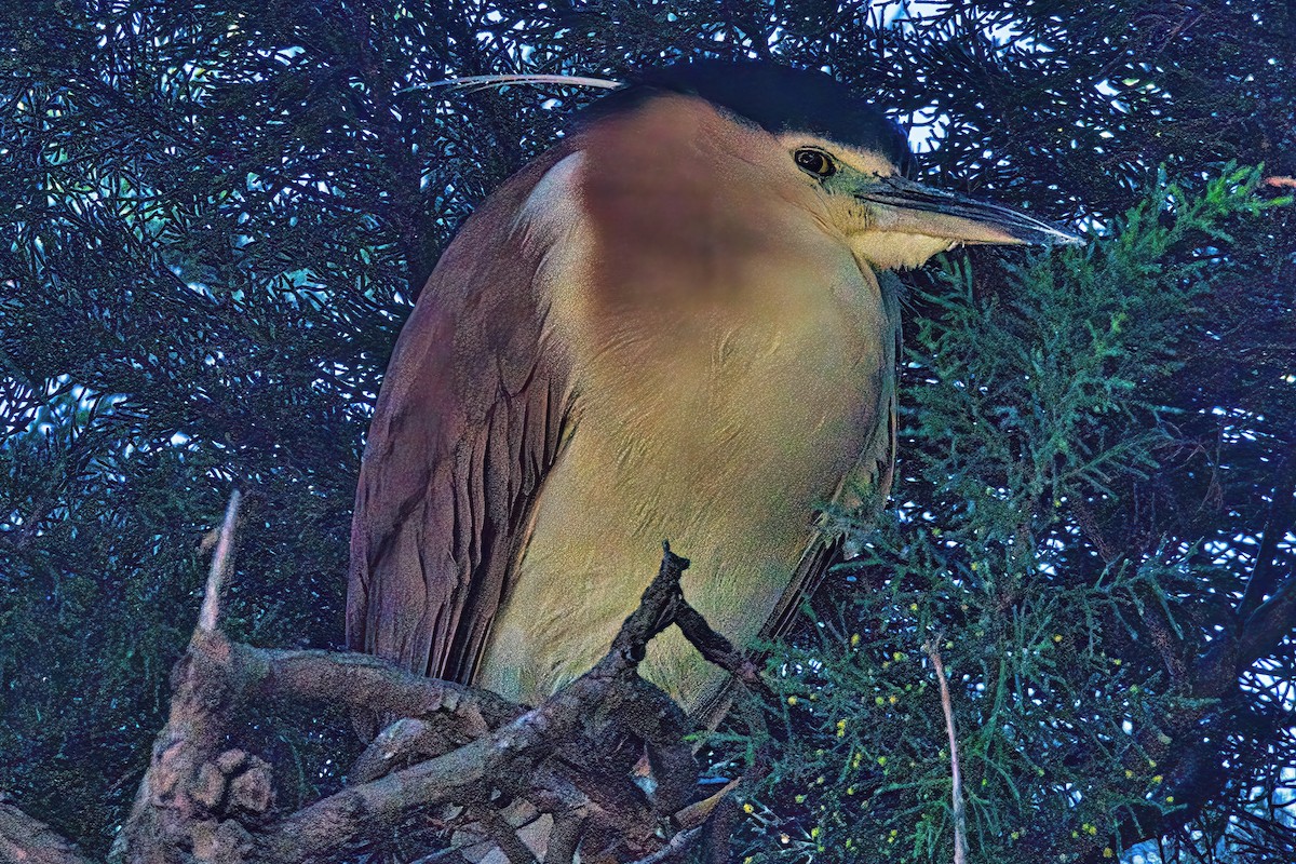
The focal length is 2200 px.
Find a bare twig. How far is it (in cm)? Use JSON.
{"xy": [219, 566], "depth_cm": 58.4}
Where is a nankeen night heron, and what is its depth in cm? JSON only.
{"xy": [647, 378], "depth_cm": 70.8}
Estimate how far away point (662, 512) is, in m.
0.718
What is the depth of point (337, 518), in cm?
78.9
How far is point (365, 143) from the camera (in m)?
0.790
